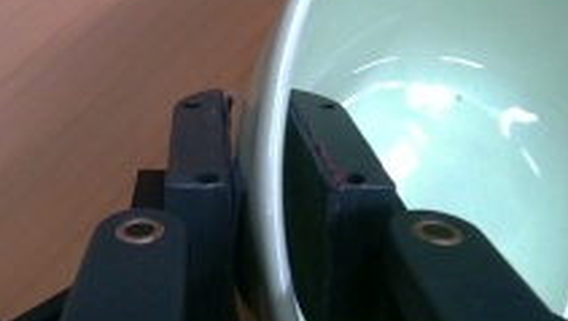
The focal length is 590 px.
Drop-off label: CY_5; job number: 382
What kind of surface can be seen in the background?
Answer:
The background is a brown surface that looks like wood.
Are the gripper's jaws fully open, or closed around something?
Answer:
Closed around something
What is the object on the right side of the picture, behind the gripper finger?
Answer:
A pale green bowl
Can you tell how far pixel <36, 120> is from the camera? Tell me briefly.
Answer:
Pixel <36, 120> has a depth from the camera of 4.6 inches.
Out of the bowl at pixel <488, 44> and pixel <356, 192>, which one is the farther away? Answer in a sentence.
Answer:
Of the bowl at pixel <488, 44> and pixel <356, 192>, the camera is farther from the bowl at pixel <488, 44>.
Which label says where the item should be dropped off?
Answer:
CY_5
